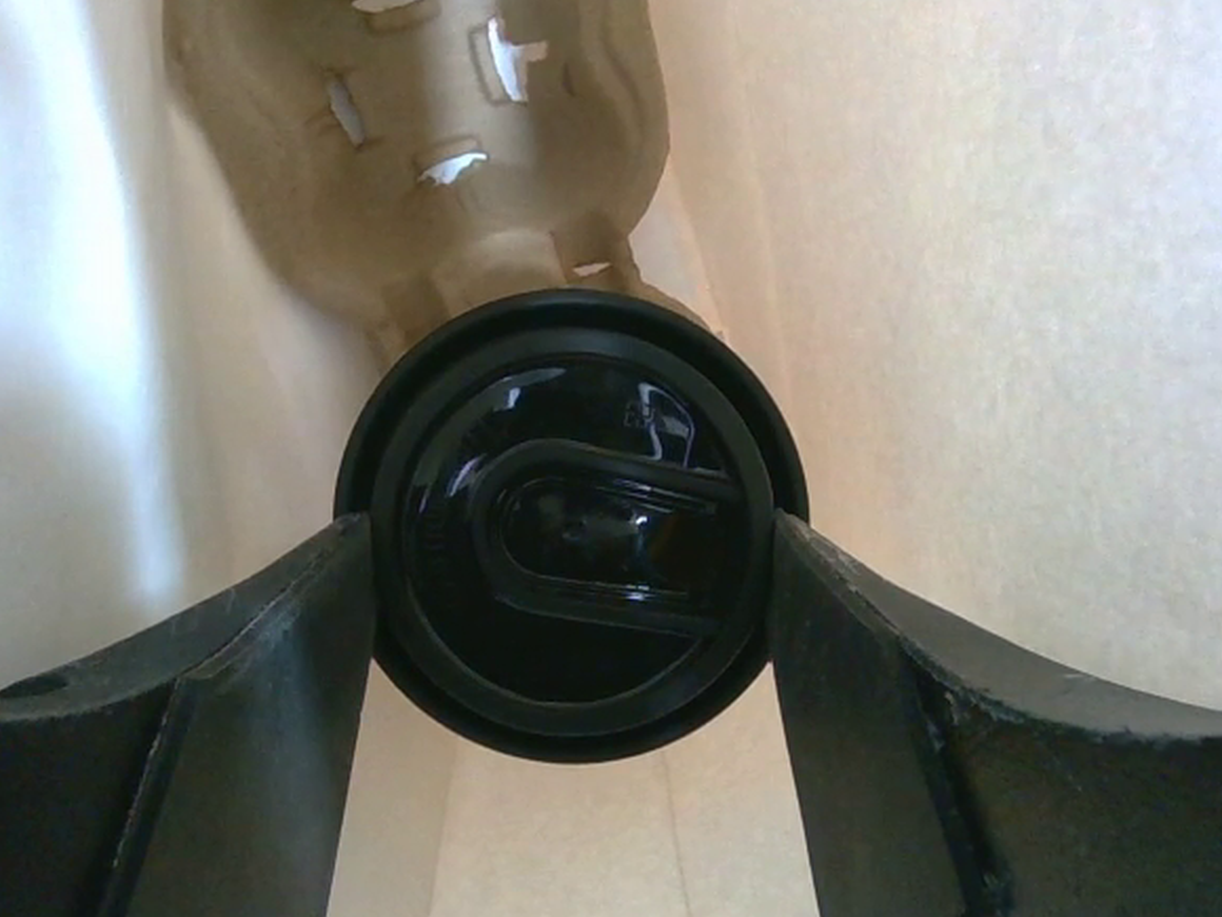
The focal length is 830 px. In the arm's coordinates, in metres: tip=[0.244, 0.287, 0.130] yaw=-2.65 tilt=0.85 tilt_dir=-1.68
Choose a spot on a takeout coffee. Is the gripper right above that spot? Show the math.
Takeout coffee: at (567, 483)
Spot straight below the gripper: (571, 531)
Offset right in the picture: about -0.002 m
Offset up in the picture: about 0.010 m
Picture right, in the arm's axes = (cos(yaw), sin(yaw)) = (cos(-2.65), sin(-2.65)) = (-0.882, -0.472)
Picture up, in the arm's axes = (-sin(yaw), cos(yaw)) = (0.472, -0.882)
Move = offset right * picture right + offset up * picture up = -0.002 * (-0.882, -0.472) + 0.010 * (0.472, -0.882) = (0.006, -0.008) m
Target = tip + move = (0.244, 0.287) + (0.006, -0.008) = (0.250, 0.279) m
Length of the move = sqrt(0.006^2 + (-0.008)^2) = 0.010 m
Lined up (within 0.02 m)? 0.010 < 0.02, so yes
